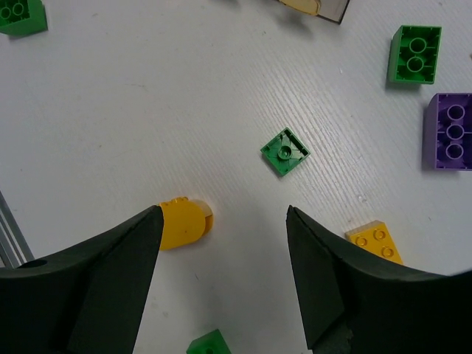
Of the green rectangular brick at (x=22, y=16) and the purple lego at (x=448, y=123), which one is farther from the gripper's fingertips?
green rectangular brick
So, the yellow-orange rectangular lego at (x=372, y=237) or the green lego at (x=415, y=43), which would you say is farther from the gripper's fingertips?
green lego
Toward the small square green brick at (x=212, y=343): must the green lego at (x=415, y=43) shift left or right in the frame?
left
